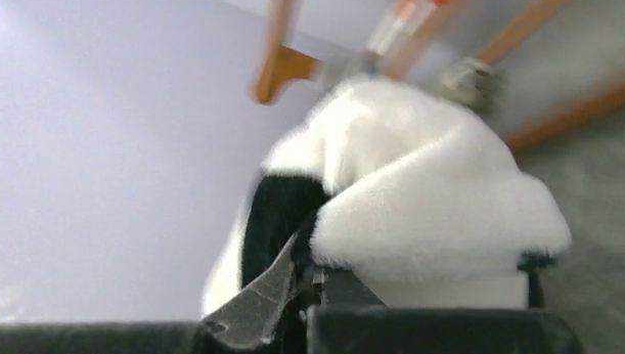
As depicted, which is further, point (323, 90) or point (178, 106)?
point (178, 106)

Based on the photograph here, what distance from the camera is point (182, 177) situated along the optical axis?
91.2 cm

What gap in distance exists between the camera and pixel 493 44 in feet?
1.935

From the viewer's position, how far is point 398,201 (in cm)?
11.7

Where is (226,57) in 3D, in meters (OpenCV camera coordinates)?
(-0.178, -0.249, 0.944)

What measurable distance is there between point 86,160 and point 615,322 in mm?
900

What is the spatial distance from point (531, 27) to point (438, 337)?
23.17 inches

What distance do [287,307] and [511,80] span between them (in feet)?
1.781

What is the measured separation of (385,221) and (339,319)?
0.081 metres

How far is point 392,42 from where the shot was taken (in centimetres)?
55.5

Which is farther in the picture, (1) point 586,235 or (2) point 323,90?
(2) point 323,90

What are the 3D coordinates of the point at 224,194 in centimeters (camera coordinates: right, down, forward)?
(-17.9, 3.7, 92.0)

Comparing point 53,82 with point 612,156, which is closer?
point 612,156

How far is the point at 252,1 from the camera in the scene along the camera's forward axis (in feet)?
2.960

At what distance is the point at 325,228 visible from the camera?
116 mm

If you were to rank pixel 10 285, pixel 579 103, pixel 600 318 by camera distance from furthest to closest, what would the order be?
pixel 10 285 → pixel 579 103 → pixel 600 318

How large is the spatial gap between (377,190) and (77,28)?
38.61 inches

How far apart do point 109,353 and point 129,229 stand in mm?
930

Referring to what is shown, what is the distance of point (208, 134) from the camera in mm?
925

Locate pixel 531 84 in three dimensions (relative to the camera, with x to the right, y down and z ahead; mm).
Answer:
(249, -105, 493)

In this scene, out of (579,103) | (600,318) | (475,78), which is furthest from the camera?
(475,78)

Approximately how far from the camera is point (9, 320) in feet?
2.803

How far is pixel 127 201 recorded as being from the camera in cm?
89.6
